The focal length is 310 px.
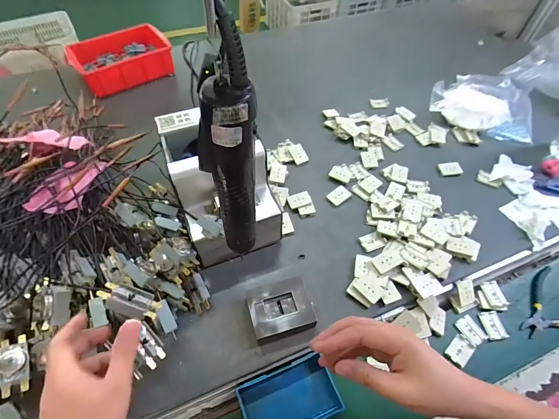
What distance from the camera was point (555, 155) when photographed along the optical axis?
58.4cm

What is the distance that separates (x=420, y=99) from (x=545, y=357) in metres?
0.488

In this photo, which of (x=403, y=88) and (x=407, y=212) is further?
(x=403, y=88)

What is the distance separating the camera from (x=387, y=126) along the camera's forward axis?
0.626 meters

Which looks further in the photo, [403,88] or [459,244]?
[403,88]

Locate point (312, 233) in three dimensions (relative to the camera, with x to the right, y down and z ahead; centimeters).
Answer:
(5.3, 3.8, 49.8)

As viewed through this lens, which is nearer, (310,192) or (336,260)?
(336,260)

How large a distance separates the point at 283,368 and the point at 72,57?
727 millimetres

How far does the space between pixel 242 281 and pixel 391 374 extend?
0.773ft

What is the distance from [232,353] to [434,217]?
0.366 metres

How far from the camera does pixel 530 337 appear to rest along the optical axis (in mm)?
445

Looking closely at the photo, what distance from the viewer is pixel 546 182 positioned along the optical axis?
0.547 metres

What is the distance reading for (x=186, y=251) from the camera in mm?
392

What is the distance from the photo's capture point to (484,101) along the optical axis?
0.607 m

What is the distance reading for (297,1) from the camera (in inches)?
85.29

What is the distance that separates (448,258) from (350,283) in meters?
0.147

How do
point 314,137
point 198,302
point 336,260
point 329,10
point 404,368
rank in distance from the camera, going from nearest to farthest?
1. point 404,368
2. point 198,302
3. point 336,260
4. point 314,137
5. point 329,10

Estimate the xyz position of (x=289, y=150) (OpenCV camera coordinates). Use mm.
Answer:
(18, -110, 583)

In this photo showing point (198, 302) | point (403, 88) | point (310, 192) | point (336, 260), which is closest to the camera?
point (198, 302)

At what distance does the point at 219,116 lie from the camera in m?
0.206

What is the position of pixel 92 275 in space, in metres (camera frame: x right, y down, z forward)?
(-0.231, 0.082, 0.388)

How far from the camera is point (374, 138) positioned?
0.607 metres

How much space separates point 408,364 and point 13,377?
39.7cm
